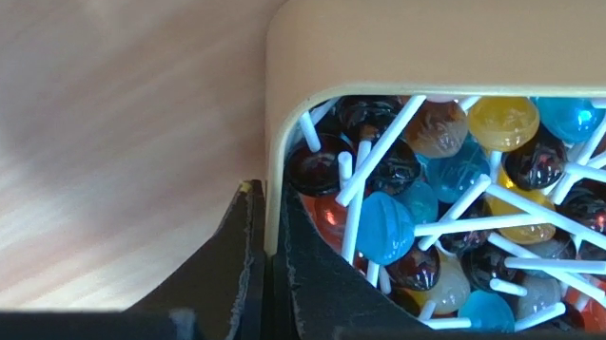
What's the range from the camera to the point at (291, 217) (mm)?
approximately 115 millimeters
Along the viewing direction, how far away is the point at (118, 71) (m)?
approximately 0.134 meters
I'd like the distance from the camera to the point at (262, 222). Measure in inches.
approximately 4.5 inches
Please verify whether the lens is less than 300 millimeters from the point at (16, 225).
yep
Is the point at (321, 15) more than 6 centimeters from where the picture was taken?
yep
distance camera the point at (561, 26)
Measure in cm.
approximately 12.6 centimeters
